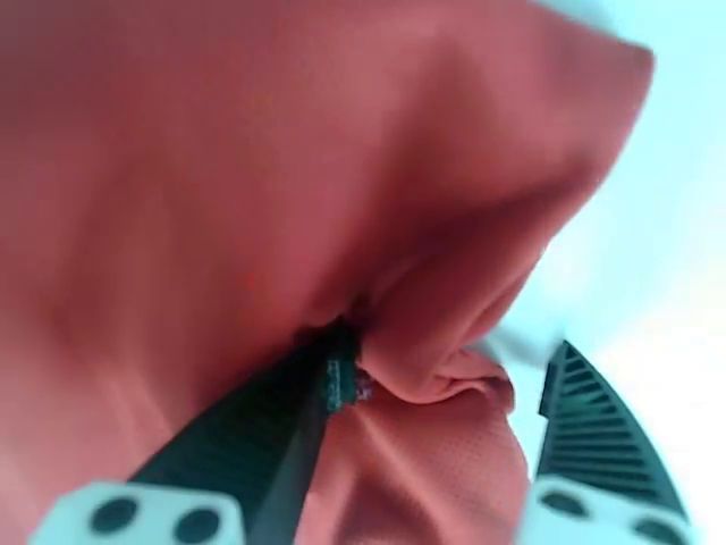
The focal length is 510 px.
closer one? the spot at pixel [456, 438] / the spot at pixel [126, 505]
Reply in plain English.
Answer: In the comparison between the spot at pixel [456, 438] and the spot at pixel [126, 505], the closer to the camera is the spot at pixel [126, 505].
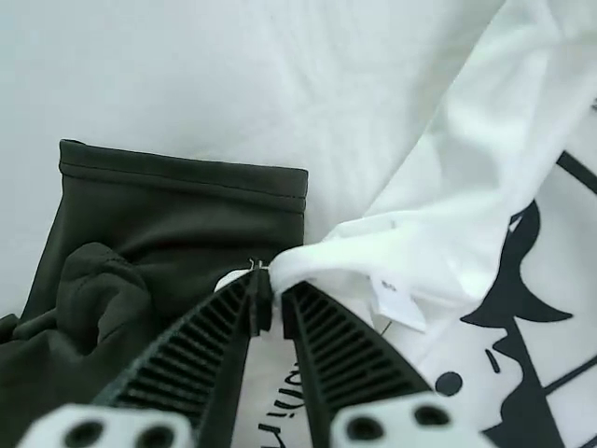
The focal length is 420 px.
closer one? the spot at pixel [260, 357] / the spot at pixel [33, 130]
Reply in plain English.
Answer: In the comparison between the spot at pixel [260, 357] and the spot at pixel [33, 130], the closer to the camera is the spot at pixel [260, 357].
